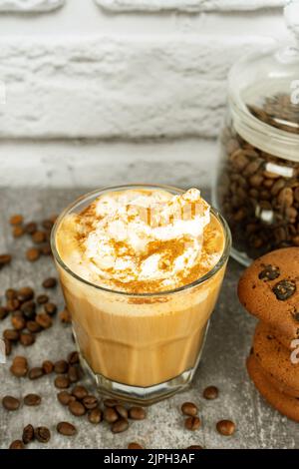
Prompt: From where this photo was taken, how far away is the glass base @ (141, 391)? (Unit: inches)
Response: Approximately 21.1in.

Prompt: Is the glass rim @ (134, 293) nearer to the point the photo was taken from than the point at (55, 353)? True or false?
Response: true

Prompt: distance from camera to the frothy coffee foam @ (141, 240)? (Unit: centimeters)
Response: Close to 49.8cm.

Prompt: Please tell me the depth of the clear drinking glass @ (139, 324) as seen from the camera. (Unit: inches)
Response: The camera is 19.2in from the clear drinking glass @ (139, 324).

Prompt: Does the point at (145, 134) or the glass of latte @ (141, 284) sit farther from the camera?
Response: It's the point at (145, 134).

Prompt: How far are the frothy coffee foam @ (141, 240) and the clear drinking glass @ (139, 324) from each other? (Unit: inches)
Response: Roughly 1.7in.

